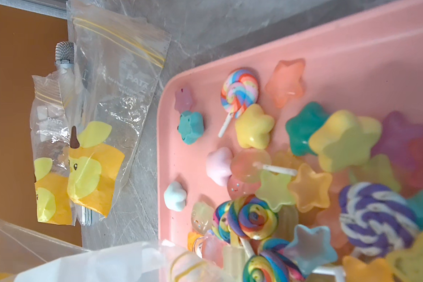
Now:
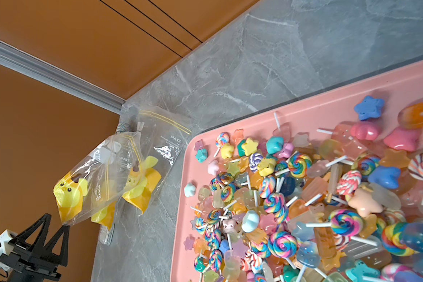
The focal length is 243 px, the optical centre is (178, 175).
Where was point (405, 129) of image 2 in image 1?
out of view
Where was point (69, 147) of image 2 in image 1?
[0, 92]
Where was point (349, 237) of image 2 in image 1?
out of view
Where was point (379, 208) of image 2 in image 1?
out of view
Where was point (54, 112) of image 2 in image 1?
out of view
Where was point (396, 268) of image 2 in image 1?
out of view
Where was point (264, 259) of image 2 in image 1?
out of view
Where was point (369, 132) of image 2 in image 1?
out of view
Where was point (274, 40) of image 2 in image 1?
out of view
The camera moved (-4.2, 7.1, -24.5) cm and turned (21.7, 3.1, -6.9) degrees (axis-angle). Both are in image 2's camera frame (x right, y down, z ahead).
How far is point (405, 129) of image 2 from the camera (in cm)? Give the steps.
Match in image 1: out of view, so can't triangulate
Estimated depth ≈ 21.7 cm
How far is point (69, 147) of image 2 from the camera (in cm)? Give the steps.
Match in image 1: (0, 92)
Lens distortion: small, but non-square pixels can throw off triangulation
Estimated depth ≈ 75.2 cm
